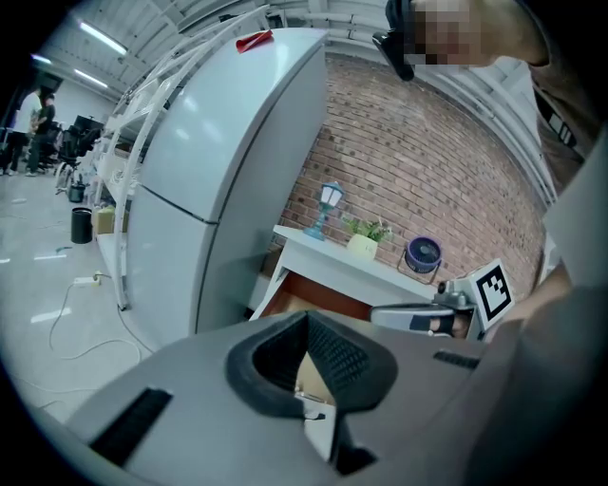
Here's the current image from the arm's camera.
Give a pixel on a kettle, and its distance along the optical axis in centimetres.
can't see any kettle

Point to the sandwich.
not in the image

Where in the image do you see the grey fridge, and how far from the camera (in centimetres)?
(219, 181), 29.3 cm

